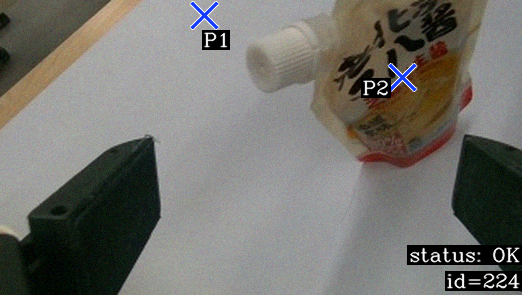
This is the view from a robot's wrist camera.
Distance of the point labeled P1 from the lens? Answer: Close to 0.374 m.
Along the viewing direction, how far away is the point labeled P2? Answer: Maybe 0.158 m.
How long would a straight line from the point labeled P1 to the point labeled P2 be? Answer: Straight line: 0.273 m.
